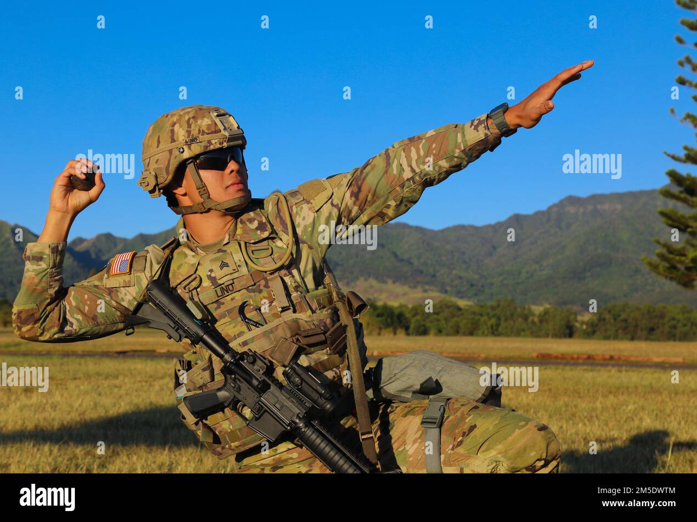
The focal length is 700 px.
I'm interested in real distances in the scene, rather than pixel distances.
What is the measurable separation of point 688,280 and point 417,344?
1598 cm

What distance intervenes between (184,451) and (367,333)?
47.8m

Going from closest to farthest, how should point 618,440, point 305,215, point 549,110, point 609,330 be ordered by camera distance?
point 549,110 → point 305,215 → point 618,440 → point 609,330

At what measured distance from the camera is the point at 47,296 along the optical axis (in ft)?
14.2

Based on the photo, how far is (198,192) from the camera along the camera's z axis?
4608 millimetres

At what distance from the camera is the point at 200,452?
911cm

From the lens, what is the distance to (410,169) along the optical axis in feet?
13.8

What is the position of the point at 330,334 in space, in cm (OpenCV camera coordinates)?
(-11, 46, 430)

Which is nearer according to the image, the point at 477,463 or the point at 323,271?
the point at 477,463

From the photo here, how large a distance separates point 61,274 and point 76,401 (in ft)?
33.9

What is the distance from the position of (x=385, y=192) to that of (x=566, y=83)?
122 centimetres

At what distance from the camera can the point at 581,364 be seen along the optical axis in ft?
84.5

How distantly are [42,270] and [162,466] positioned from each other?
4.73 meters

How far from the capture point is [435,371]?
172 inches

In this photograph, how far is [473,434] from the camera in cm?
396

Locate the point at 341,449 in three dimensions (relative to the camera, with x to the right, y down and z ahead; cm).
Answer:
(-4, 110, 407)

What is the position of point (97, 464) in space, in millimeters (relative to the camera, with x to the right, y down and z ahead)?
(-3014, 2446, 8395)

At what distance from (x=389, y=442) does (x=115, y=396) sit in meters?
11.7

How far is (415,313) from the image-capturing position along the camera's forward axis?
64.8 m

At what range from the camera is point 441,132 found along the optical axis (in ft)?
13.7

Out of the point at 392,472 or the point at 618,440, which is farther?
the point at 618,440

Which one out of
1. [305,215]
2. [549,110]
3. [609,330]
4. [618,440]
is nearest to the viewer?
[549,110]

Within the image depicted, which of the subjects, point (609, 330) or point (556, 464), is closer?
point (556, 464)
